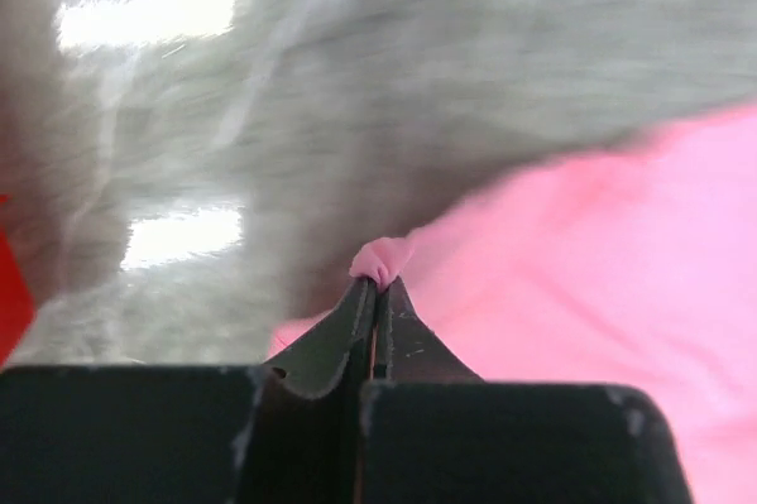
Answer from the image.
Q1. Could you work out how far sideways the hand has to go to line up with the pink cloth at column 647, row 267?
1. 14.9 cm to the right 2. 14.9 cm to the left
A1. 1

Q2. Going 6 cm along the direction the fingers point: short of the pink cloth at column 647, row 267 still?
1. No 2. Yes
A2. 2

